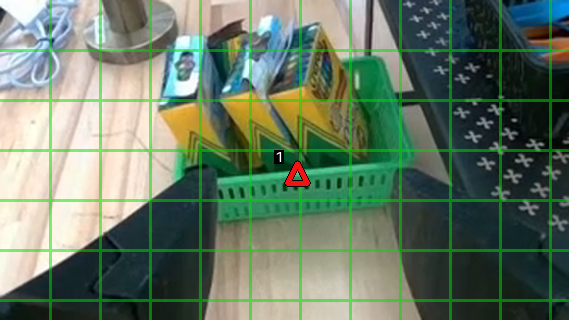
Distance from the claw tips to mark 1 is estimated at 10 in.
